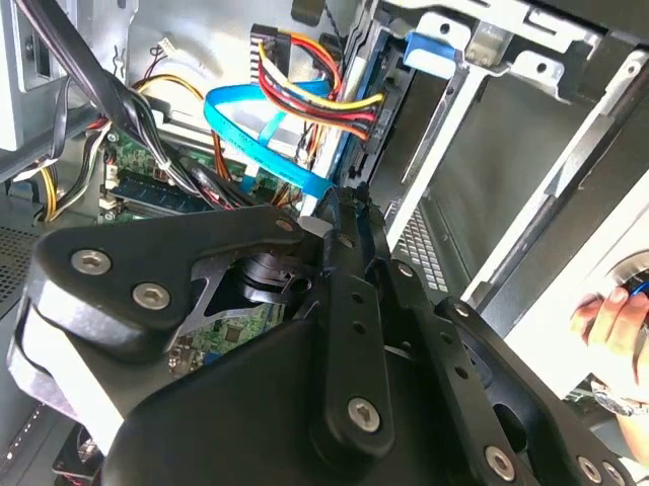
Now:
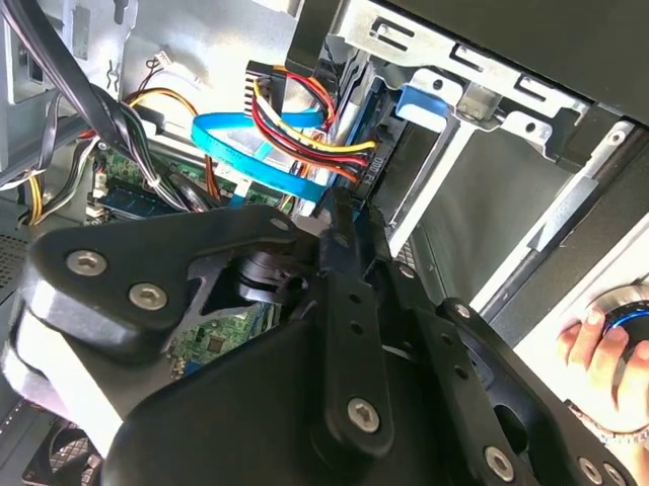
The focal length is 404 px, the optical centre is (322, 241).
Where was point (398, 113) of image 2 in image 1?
[405, 62]
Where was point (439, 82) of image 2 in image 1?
[446, 26]
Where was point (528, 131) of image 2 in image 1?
[540, 71]
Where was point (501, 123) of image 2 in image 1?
[510, 67]
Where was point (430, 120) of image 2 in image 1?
[438, 66]
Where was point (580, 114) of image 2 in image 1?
[593, 47]
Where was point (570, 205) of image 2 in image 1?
[587, 144]
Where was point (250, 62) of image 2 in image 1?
[254, 25]
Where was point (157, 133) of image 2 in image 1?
[165, 121]
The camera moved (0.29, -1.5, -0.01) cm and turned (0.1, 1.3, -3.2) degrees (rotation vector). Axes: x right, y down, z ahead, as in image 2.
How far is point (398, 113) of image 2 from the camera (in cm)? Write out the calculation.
In image 1: (405, 62)
Lens distortion: small
With the camera's turn undone = (405, 62) rotated by (-0.1, -1.3, 3.2) degrees = (405, 68)
Parallax in y = 68 − 113 = -45 px
Pixels from centre = 68 − 241 = -173 px
Depth = (focal length × move down − pixels from centre × move ahead) ÷ parallax = (404 × (-1.5) − (-173) × (-0.01)) ÷ (-45) = (-606 − 1.73) ÷ (-45) = -607.73 ÷ (-45) = 13.5 cm
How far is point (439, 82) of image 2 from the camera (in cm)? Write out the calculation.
In image 1: (446, 26)
Lens distortion: small
With the camera's turn undone = (446, 26) rotated by (-0.1, -1.3, 3.2) degrees = (448, 35)
Parallax in y = 35 − 82 = -47 px
Pixels from centre = 35 − 241 = -206 px
Depth = (focal length × move down − pixels from centre × move ahead) ÷ parallax = (404 × (-1.5) − (-206) × (-0.01)) ÷ (-47) = (-606 − 2.06) ÷ (-47) = -608.06 ÷ (-47) = 12.9 cm
